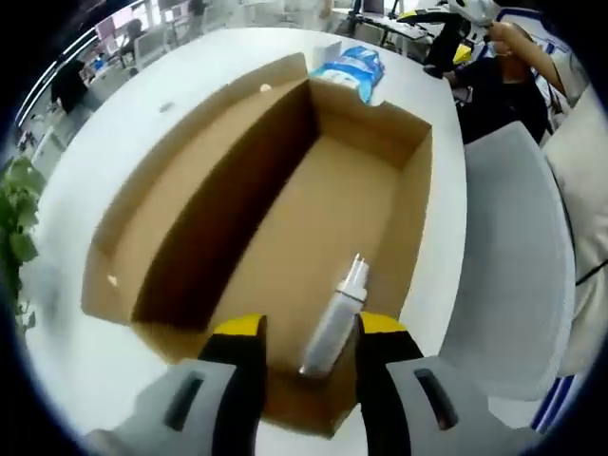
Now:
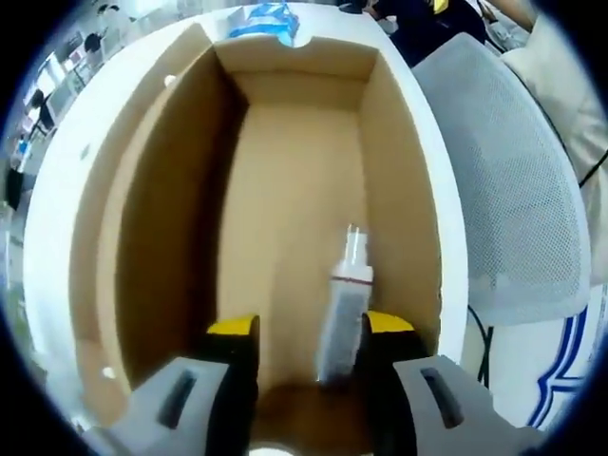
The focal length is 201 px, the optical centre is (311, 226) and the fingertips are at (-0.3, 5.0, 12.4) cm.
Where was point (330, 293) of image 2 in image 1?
[329, 302]
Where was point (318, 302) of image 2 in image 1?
[317, 307]
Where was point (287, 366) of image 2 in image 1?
[275, 350]
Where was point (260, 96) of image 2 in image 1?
[332, 131]
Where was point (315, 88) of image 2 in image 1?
[375, 142]
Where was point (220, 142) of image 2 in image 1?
[288, 154]
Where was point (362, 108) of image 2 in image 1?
[404, 169]
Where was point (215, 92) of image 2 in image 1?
[298, 115]
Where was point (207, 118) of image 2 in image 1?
[286, 134]
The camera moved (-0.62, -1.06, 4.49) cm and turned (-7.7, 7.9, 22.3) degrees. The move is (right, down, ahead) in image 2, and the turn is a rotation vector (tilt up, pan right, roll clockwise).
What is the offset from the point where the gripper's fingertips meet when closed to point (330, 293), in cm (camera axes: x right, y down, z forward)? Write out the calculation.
Match in image 1: (329, 302)
Lens distortion: small
Corrected for the turn = (329, 302) rotated by (7.7, -7.9, -22.3) degrees = (323, 266)
Disparity in y = 266 − 293 = -27 px
Pixels from centre = 266 − 226 = 40 px
Depth = (focal length × move down − pixels from centre × move ahead) ÷ disparity = (201 × (-1.06) − 40 × 4.49) ÷ (-27) = (-213.06 − 179.6) ÷ (-27) = -392.66 ÷ (-27) = 14.5 cm
Right of the camera ≈ 1.5 cm
Down from the camera ≈ 5.1 cm
Offset = (right, down, depth) − fingertips = (1.5, 5.1, 14.5) − (-0.3, 5.0, 12.4) = (1.8, 0.1, 2.1) cm
Would closing now pinch that exact spot? no
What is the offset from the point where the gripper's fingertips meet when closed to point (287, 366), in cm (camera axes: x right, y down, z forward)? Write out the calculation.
Match in image 1: (275, 350)
Lens distortion: too large to triangulate
Depth ≈ 13.2 cm
Right of the camera ≈ -1.9 cm
Down from the camera ≈ 11.2 cm
Offset = (right, down, depth) − fingertips = (-1.9, 11.2, 13.2) − (-0.3, 5.0, 12.4) = (-1.6, 6.2, 0.8) cm
Would closing now pinch that exact spot? no
